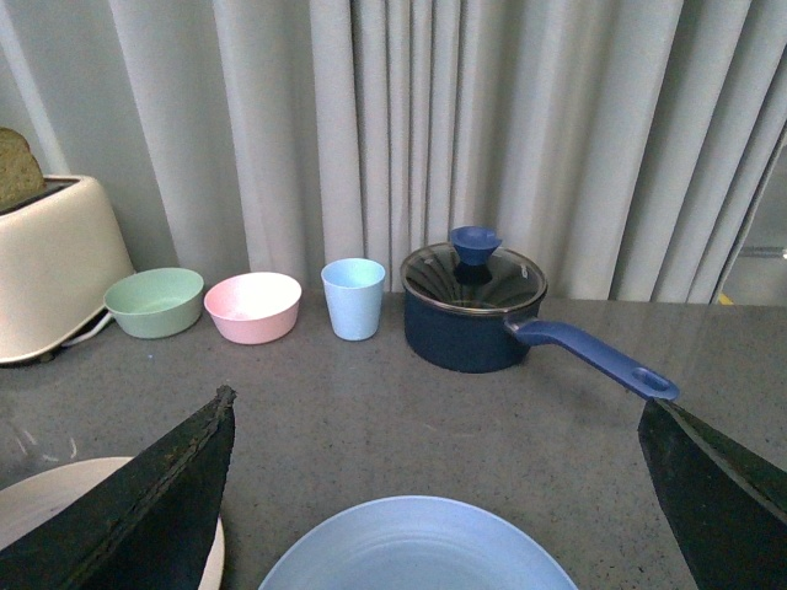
> Of the right or left border of the picture, which does the long blue handle sit nearer to?
right
> Moving the long blue handle away from the photo's centre by pulling: which side is the puller on, left or right?
right
